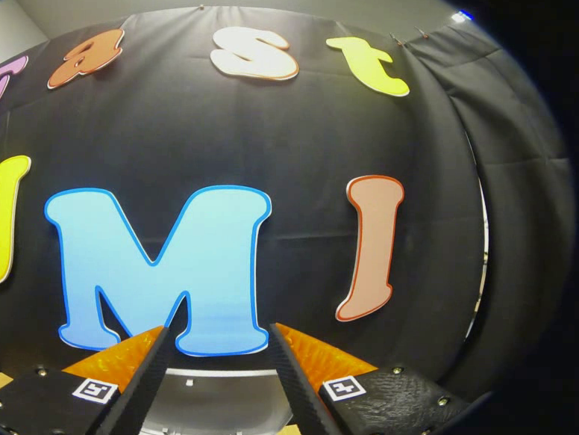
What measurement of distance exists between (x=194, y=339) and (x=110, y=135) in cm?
39.6

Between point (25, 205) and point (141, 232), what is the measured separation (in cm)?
24.5

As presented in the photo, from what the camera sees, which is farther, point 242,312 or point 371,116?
point 371,116

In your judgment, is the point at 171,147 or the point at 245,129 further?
the point at 245,129

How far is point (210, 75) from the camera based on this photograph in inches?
14.19

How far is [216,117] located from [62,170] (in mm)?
284

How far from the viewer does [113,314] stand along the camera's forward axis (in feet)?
0.812

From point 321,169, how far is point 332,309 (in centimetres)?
26.9

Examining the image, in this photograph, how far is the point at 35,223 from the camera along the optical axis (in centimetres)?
21.6

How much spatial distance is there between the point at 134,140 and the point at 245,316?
35.6cm

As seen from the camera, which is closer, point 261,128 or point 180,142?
point 180,142

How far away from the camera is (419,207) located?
0.478 m

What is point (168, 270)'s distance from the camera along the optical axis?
287 mm

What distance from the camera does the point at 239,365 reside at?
321 mm

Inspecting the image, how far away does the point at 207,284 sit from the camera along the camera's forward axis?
0.998 ft

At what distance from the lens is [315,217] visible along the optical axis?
37.8 cm

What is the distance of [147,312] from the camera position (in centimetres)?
26.7

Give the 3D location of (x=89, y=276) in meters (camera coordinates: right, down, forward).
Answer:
(-0.280, 0.099, 0.241)

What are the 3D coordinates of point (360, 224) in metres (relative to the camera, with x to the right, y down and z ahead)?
(0.125, 0.013, 0.406)

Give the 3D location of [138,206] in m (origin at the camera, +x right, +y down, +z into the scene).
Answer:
(-0.211, -0.019, 0.286)

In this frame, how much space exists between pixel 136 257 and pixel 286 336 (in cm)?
25.5
